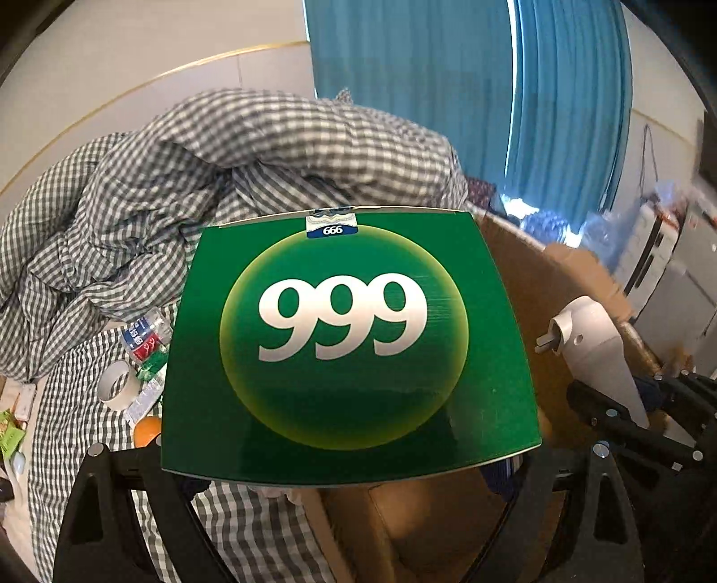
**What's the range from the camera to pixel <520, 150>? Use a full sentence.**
The camera sees pixel <520, 150> at a depth of 160 cm.

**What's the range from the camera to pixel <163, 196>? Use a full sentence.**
The camera sees pixel <163, 196> at a depth of 35 cm.

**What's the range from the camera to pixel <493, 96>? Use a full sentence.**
The camera sees pixel <493, 96> at a depth of 132 cm.

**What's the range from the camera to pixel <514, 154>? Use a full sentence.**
The camera sees pixel <514, 154> at a depth of 168 cm.

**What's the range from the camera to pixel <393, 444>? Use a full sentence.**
The camera sees pixel <393, 444> at a depth of 6 cm.

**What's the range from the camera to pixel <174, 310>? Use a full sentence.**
The camera sees pixel <174, 310> at a depth of 43 cm.

